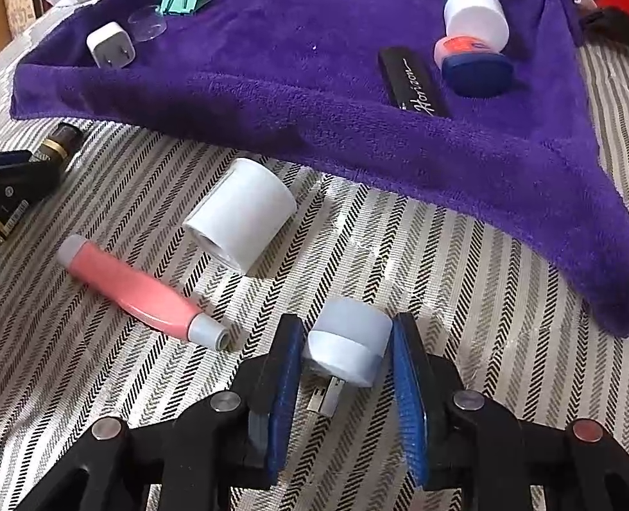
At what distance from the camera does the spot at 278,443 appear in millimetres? 72 millimetres
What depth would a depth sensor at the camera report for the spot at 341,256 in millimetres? 143 millimetres
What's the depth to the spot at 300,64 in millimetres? 199 millimetres
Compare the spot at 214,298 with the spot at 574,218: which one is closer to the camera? The spot at 574,218
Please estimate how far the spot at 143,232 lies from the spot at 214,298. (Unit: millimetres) 48 millimetres
